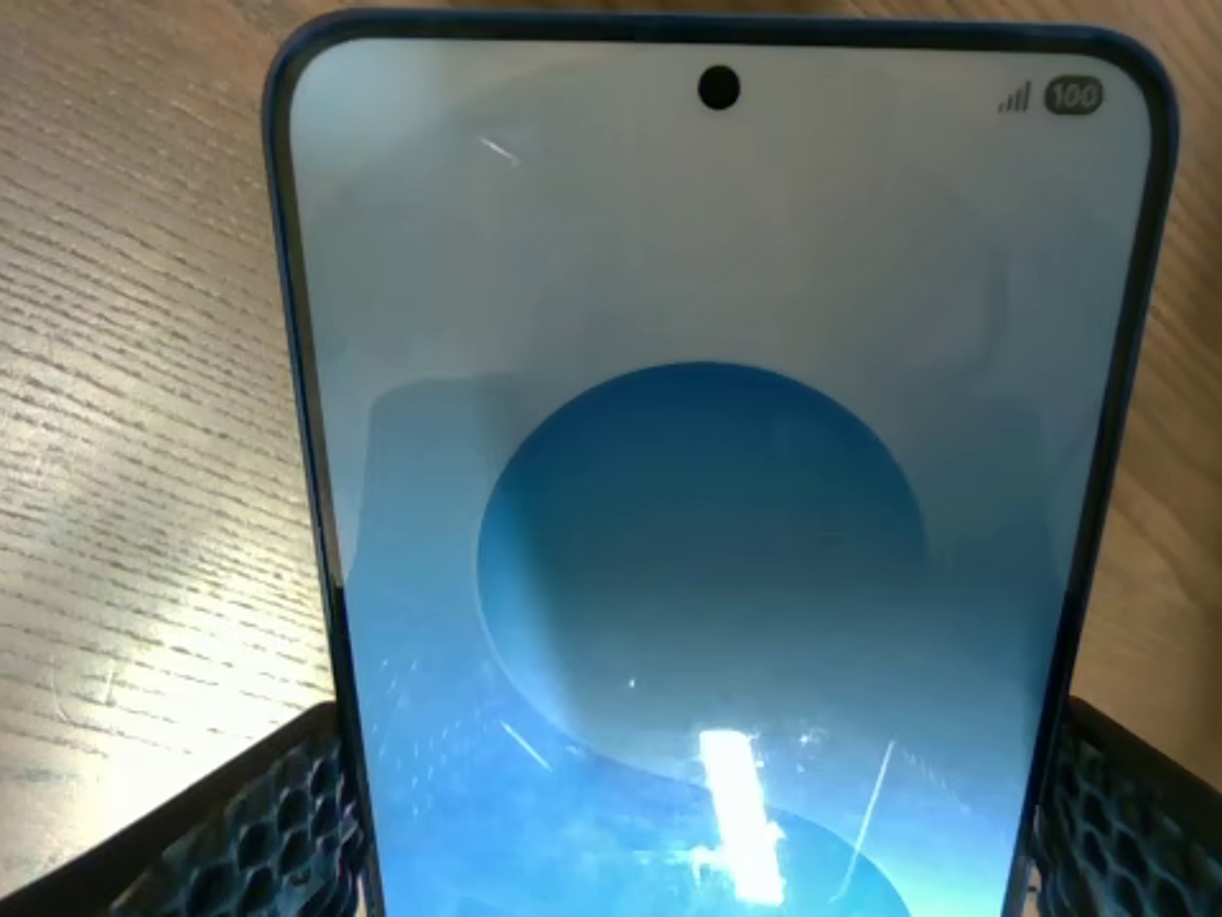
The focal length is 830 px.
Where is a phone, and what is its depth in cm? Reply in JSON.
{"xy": [716, 266], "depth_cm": 7.0}
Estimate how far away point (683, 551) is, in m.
0.079
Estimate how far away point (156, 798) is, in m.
0.233
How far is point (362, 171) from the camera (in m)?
0.068
